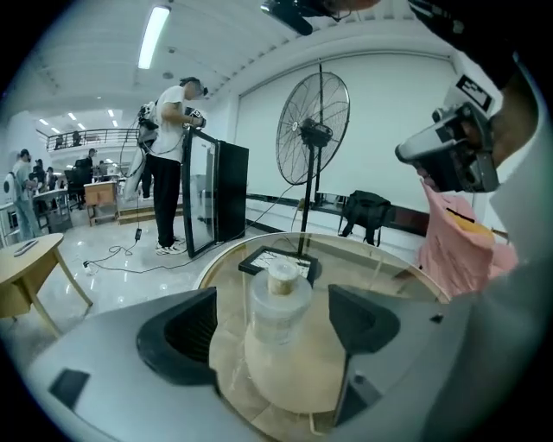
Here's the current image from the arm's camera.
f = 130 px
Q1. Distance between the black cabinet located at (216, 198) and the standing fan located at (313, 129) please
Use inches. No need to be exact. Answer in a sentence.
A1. The real-world distance between the black cabinet located at (216, 198) and the standing fan located at (313, 129) is approximately 41in.

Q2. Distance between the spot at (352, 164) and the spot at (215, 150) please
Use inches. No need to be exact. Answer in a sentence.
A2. The real-world distance between the spot at (352, 164) and the spot at (215, 150) is approximately 57in.

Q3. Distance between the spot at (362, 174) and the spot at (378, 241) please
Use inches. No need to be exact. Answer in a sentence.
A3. The real-world distance between the spot at (362, 174) and the spot at (378, 241) is approximately 29in.

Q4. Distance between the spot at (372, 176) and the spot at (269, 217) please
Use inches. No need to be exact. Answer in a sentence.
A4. The real-world distance between the spot at (372, 176) and the spot at (269, 217) is approximately 55in.

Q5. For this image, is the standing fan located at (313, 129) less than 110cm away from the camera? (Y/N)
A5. Y.

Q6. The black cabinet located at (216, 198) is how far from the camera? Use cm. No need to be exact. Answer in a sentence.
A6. The range from the camera to the black cabinet located at (216, 198) is 122cm.

